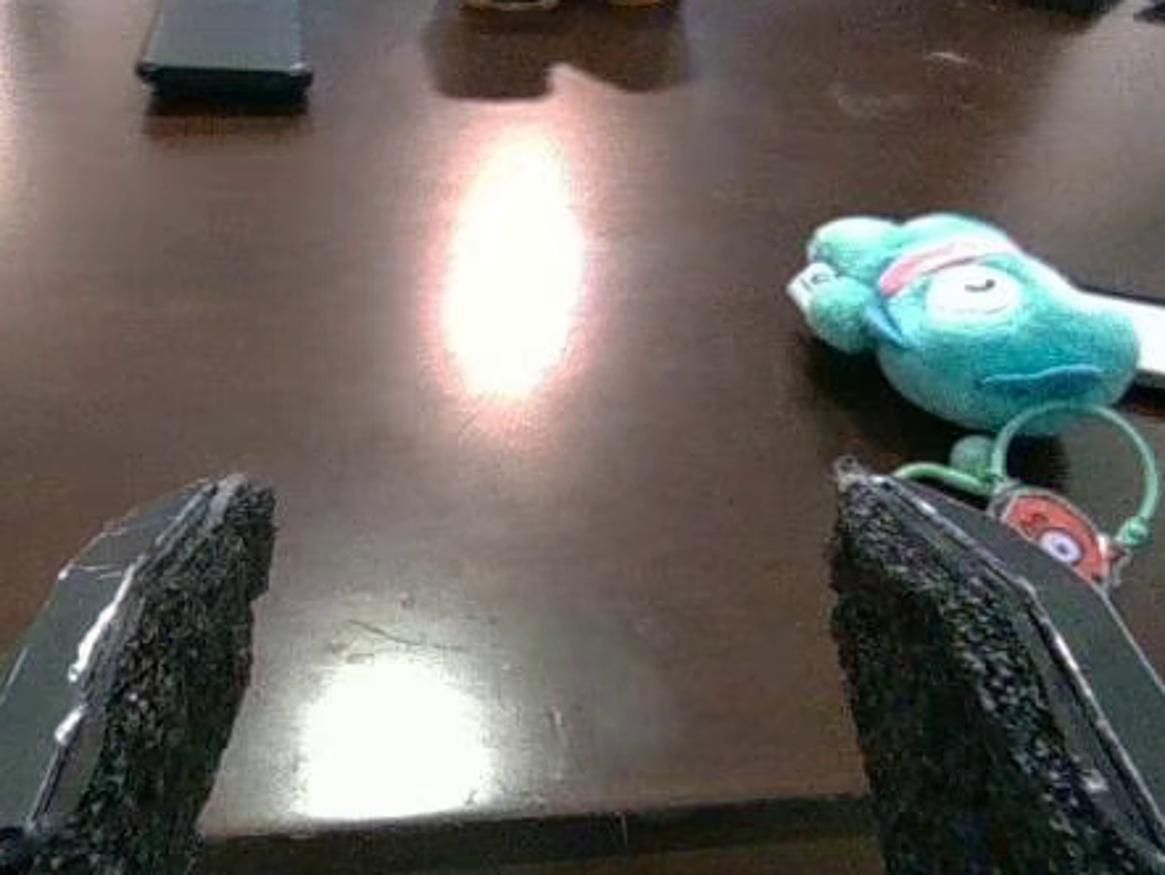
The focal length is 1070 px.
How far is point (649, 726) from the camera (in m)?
0.211
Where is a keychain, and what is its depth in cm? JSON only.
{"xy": [992, 483], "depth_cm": 26.3}
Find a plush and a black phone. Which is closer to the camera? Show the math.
Plush: pixel (981, 336), depth ~ 27.0 cm
Black phone: pixel (225, 40), depth ~ 47.7 cm
Comparison: 27.0 < 47.7
Closer to the camera: plush
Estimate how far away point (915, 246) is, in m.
0.307
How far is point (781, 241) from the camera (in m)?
0.378
